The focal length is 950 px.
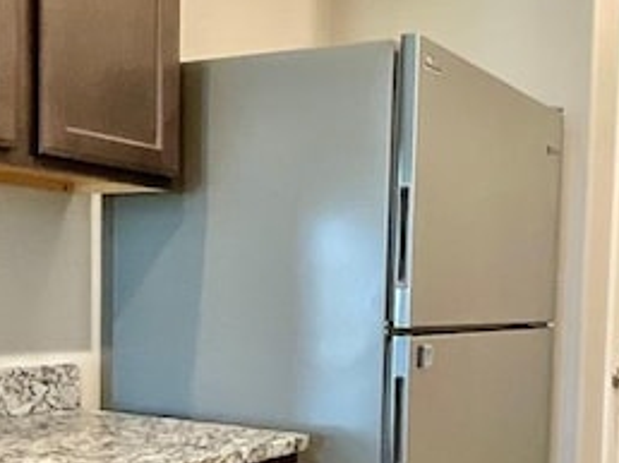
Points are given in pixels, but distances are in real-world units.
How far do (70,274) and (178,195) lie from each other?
0.99ft

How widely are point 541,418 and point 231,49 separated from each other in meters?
1.28

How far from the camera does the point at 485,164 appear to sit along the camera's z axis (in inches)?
83.7

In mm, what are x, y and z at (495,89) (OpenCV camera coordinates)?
(422, -316, 2169)

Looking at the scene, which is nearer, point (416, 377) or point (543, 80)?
point (416, 377)

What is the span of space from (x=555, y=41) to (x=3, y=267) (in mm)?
1536

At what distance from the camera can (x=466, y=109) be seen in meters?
2.04

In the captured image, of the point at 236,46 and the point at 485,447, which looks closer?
the point at 485,447

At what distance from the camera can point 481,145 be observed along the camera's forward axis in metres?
2.10

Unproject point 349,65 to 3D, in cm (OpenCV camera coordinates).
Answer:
(8, -32, 191)

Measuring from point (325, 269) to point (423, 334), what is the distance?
0.77ft

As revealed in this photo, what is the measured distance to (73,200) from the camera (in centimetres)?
216

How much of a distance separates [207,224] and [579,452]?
1224 mm

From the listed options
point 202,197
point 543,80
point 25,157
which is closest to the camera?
point 25,157

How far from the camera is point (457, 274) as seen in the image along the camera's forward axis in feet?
6.59

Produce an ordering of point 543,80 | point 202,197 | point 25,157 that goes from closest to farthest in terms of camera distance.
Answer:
1. point 25,157
2. point 202,197
3. point 543,80

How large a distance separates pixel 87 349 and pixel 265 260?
1.63 feet

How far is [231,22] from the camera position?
8.61 ft

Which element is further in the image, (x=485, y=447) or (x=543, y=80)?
(x=543, y=80)

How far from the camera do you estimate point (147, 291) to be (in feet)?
7.01

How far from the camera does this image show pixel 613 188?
106 inches

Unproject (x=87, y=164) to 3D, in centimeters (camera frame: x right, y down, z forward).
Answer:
(-40, -12, 182)

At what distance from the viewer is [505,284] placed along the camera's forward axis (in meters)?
2.24
